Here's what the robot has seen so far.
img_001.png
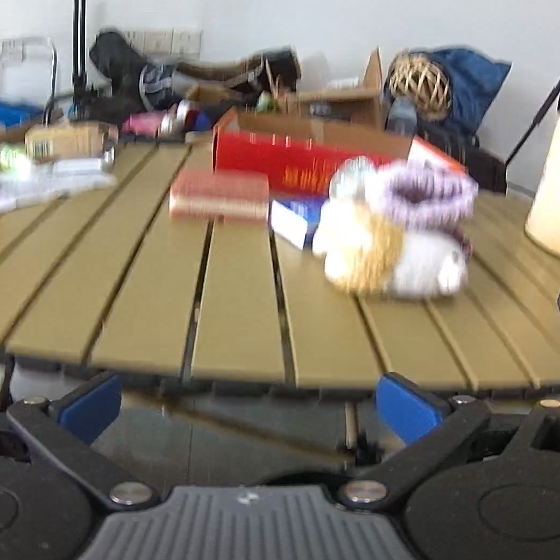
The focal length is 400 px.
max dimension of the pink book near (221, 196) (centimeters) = 9.9
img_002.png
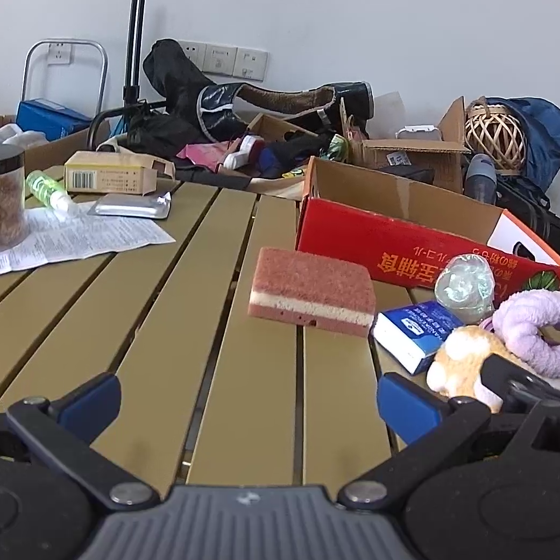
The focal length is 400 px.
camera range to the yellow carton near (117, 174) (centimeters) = 50.1
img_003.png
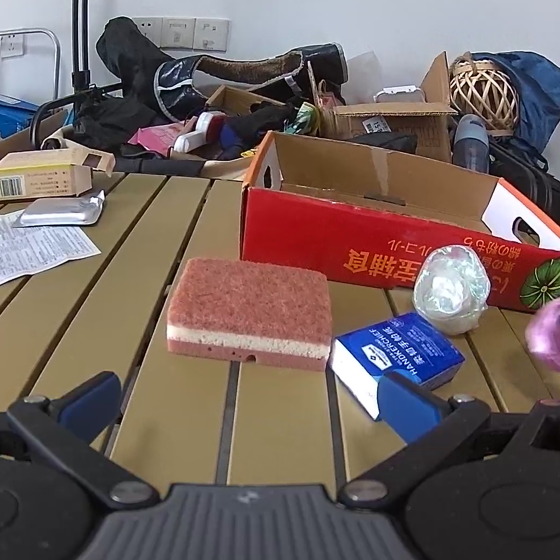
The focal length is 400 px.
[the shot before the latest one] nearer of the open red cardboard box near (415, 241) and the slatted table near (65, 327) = slatted table
